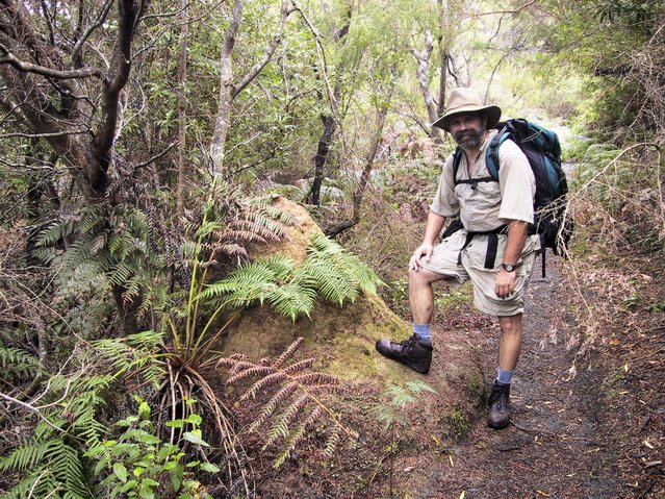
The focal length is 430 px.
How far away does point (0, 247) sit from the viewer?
4.02 meters

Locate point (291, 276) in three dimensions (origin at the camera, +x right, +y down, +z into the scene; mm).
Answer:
(-359, 240, 3815)

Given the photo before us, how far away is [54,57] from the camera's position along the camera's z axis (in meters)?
3.78

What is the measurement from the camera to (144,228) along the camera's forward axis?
4.08 metres

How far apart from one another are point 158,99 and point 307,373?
4461mm

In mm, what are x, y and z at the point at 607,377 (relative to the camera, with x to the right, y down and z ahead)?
(2661, 1239, 4164)

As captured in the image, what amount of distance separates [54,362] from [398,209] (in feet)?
18.7

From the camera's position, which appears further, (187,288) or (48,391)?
(187,288)

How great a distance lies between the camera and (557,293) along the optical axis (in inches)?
260

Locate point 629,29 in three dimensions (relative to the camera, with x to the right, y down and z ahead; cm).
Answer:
(367, -271, 532)

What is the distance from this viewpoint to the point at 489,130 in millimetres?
3857

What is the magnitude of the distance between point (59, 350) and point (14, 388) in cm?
47

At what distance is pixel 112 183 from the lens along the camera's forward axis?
12.8 feet

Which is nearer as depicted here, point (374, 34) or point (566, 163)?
point (374, 34)

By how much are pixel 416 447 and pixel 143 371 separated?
2.10m

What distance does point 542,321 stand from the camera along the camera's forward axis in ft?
19.7

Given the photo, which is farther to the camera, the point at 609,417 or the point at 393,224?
the point at 393,224

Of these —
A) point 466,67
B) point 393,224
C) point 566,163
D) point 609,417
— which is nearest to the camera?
point 609,417

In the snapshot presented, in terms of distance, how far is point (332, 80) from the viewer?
673 cm

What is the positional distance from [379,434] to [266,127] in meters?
4.94

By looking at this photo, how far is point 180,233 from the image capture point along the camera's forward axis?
4006 mm

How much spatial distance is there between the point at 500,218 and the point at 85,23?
450 centimetres

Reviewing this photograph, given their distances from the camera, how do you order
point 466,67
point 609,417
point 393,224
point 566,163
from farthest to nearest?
point 466,67 > point 566,163 > point 393,224 > point 609,417
